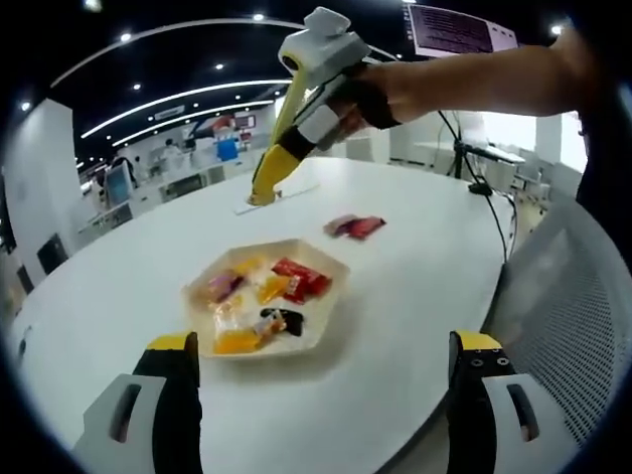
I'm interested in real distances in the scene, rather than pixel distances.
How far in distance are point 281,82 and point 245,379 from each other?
6.118 m

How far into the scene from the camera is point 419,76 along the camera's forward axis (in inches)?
5.47

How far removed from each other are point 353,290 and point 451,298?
0.129 metres

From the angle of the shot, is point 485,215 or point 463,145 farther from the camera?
point 463,145

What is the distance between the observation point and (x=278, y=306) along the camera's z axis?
9.59 inches

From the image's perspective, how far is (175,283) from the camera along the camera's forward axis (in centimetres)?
30.8

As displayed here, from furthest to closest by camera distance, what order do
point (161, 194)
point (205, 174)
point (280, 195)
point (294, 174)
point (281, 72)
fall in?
point (281, 72)
point (205, 174)
point (161, 194)
point (294, 174)
point (280, 195)

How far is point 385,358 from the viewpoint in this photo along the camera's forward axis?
172 mm

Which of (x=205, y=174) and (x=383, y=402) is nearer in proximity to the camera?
(x=383, y=402)

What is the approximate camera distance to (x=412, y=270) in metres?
0.282

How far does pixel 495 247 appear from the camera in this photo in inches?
11.56

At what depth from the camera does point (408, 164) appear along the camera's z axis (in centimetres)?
422.7

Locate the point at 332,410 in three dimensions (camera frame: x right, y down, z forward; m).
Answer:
(0.012, 0.144, 0.134)

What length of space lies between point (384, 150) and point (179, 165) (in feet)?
12.580

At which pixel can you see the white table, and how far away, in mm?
[417, 289], 247 mm

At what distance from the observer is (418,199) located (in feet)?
1.712

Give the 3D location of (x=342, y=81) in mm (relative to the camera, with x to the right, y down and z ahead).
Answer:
(22, -136, 147)

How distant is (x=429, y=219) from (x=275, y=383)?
0.418 meters
